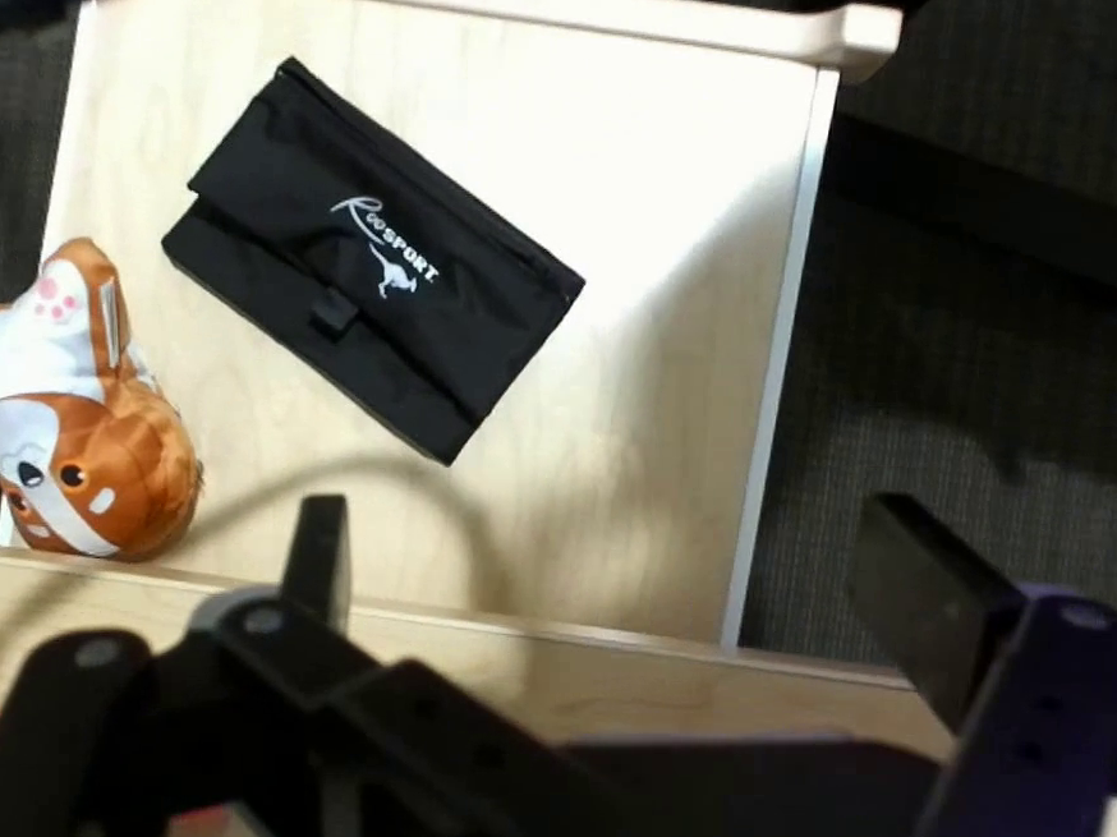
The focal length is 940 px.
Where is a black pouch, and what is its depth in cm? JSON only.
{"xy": [332, 234], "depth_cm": 41.2}
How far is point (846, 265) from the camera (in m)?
1.087
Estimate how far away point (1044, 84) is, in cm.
107.8
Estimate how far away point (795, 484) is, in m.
1.099
